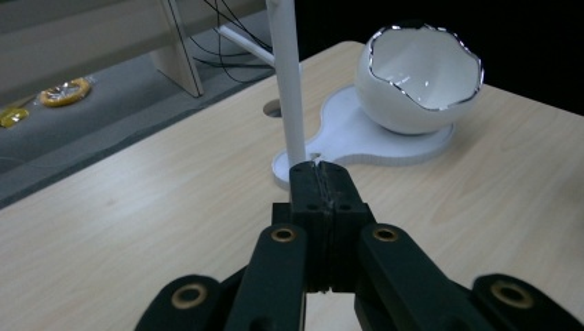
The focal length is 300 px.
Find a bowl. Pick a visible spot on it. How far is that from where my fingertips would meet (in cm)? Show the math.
Where the fingertips would meet: pixel (317, 185), depth ~ 11.4 cm
Bowl: pixel (420, 72), depth ~ 37.4 cm
Ahead = object depth - fingertip depth = 37.4 - 11.4 = 26.0 cm
Right of the fingertips ~ 15.2 cm
Down from the fingertips ~ -12.5 cm
Total distance = sqrt(ahead**2 + right**2 + down**2) = sqrt(26.0**2 + 15.2**2 + (-12.5)**2) = 32.6 cm
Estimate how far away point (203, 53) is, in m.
1.98
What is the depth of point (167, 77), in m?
1.90
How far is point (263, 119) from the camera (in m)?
0.44
